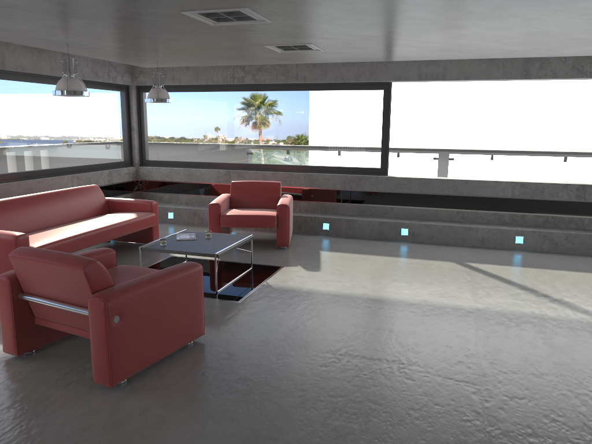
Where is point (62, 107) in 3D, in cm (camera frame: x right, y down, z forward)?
(-365, -178, 800)

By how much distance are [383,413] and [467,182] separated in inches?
216

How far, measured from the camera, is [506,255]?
7226 mm

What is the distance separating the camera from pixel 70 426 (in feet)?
10.1

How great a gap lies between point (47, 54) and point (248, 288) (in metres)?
4.77

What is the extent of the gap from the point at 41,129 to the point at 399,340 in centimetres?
619

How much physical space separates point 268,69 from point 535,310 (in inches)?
223

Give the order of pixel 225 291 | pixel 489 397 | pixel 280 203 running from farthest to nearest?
pixel 280 203
pixel 225 291
pixel 489 397

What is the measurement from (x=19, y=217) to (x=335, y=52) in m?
4.26

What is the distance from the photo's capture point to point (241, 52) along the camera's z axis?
629cm

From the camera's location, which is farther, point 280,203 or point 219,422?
point 280,203

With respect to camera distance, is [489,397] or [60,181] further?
[60,181]

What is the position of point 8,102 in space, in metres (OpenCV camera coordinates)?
(-3.95, -1.65, 7.05)

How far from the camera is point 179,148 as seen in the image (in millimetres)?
9566

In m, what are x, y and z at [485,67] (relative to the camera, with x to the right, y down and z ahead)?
(2.81, -2.29, 7.59)

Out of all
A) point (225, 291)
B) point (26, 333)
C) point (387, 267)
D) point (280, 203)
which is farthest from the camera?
point (280, 203)

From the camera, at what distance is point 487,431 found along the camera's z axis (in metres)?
3.06

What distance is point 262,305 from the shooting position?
5.14 m

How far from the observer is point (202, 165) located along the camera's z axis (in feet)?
30.9

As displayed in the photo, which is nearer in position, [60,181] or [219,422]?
[219,422]

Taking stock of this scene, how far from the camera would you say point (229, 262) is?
6.71 metres

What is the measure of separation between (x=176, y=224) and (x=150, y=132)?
6.22 ft

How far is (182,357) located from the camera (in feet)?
13.1
